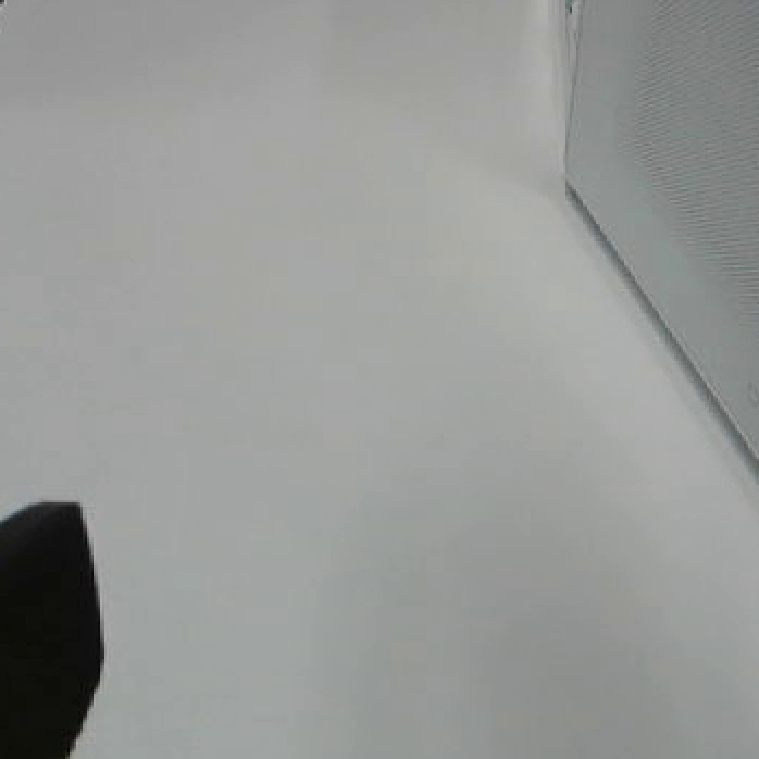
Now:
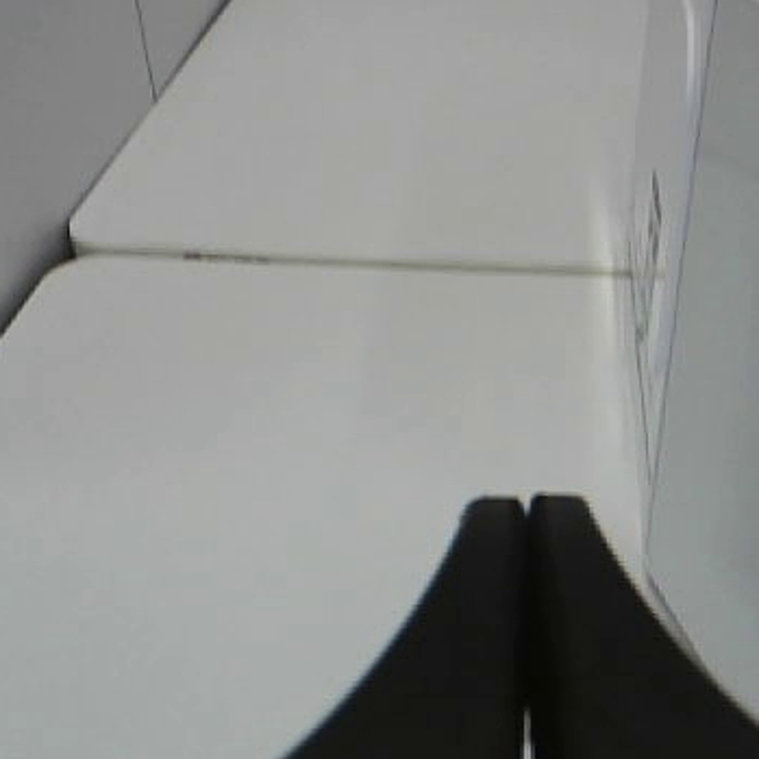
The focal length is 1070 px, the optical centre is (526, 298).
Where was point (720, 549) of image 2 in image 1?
[619, 148]
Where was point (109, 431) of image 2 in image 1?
[110, 82]
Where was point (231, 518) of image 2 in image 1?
[223, 149]
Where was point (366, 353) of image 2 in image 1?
[330, 24]
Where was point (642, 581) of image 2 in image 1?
[561, 193]
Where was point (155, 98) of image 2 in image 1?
out of view
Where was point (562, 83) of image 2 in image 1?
out of view
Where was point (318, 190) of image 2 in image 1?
out of view
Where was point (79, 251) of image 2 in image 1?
out of view
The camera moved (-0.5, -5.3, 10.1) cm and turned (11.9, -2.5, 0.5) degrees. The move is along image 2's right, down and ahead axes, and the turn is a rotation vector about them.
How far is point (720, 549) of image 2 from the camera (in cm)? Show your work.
Match in image 1: (619, 148)
Lens distortion: small
With the camera's turn undone = (619, 148) rotated by (-11.9, 2.5, -0.5) degrees = (665, 370)
Disparity in y = 370 - 549 = -179 px
Pixels from centre = 370 - 298 = 72 px
Depth = (focal length · move down - pixels from centre · move ahead) / disparity = (1070 · (-5.3) - 72 · 10.1) / (-179) = (-5671 - 727.2) / (-179) = -6398.2 / (-179) = 35.7 cm
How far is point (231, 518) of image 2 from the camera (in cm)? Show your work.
Match in image 1: (223, 149)
Lens distortion: small
With the camera's turn undone = (223, 149) rotated by (-11.9, 2.5, -0.5) degrees = (275, 375)
Disparity in y = 375 - 518 = -143 px
Pixels from centre = 375 - 298 = 77 px
Depth = (focal length · move down - pixels from centre · move ahead) / disparity = (1070 · (-5.3) - 77 · 10.1) / (-143) = (-5671 - 777.7) / (-143) = -6448.7 / (-143) = 45.1 cm
